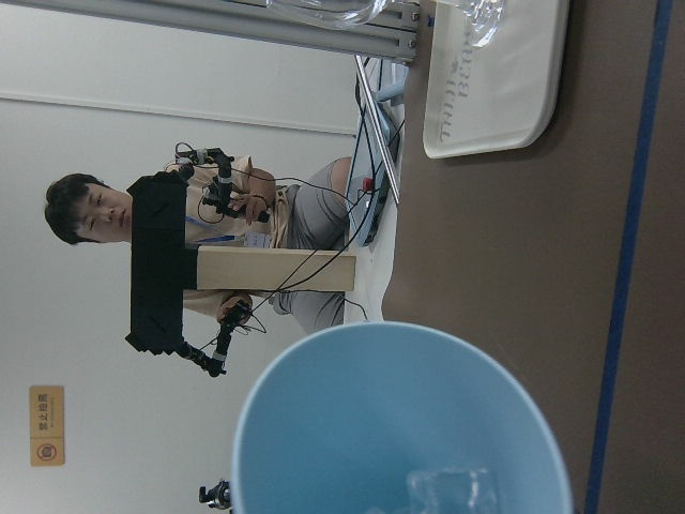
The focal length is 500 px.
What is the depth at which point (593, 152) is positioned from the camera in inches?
12.23

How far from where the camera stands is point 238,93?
2413 millimetres

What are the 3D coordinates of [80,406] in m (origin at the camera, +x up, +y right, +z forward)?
(-0.696, -1.246, 2.361)

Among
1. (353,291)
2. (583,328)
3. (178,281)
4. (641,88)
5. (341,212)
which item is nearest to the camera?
(641,88)

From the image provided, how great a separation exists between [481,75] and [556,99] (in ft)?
0.41

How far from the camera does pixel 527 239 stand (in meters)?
0.38

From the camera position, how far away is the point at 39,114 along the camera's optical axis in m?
2.22

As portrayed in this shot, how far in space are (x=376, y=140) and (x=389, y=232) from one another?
19.5 centimetres

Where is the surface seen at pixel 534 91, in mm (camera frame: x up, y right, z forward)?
(125, 142, 369)

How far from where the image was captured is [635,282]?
27.5 cm

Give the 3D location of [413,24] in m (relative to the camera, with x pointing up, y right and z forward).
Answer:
(0.286, 0.086, 0.603)

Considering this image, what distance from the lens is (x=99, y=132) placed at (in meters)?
2.28

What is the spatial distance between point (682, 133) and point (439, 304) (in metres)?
0.30

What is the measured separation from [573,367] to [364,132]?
887 millimetres

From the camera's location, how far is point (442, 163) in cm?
52.9

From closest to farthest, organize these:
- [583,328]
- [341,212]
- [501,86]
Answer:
[583,328] → [501,86] → [341,212]

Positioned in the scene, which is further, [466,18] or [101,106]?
[101,106]

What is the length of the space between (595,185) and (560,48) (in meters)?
0.10

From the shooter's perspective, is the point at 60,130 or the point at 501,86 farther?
the point at 60,130

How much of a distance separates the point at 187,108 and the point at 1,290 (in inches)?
46.60

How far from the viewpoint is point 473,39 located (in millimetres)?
463

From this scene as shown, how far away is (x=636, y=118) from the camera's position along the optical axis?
0.28 m
